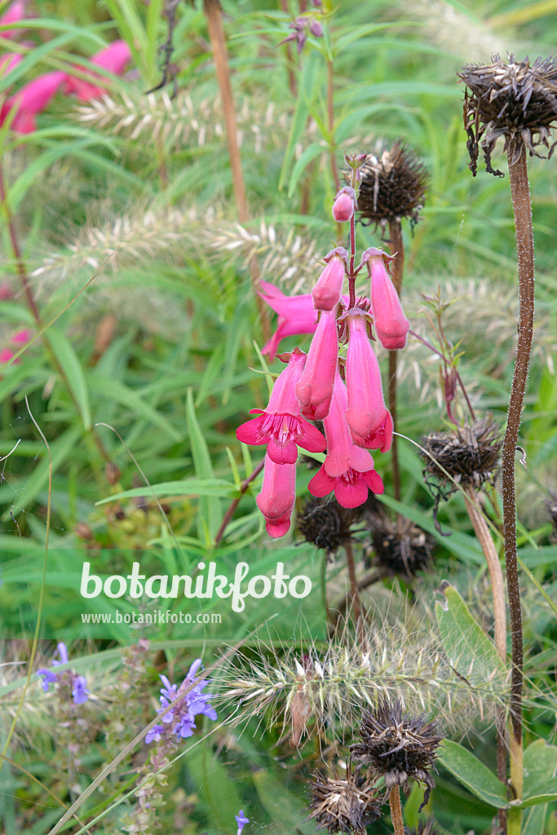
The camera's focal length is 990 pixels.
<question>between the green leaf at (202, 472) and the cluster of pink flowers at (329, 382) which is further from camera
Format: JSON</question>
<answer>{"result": "green leaf"}</answer>
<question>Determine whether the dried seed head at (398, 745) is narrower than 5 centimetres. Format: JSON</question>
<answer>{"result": true}</answer>
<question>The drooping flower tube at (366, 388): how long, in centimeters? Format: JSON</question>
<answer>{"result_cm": 3.9}</answer>
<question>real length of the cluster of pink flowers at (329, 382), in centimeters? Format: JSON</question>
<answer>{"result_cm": 10.0}</answer>
